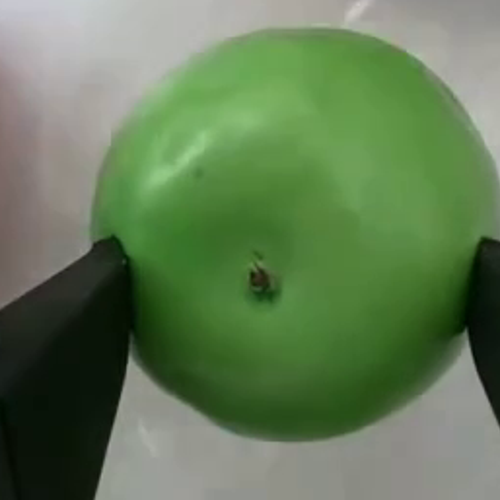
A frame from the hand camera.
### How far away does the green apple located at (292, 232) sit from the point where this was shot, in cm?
9.3 cm

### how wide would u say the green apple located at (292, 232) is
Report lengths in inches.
2.5 in

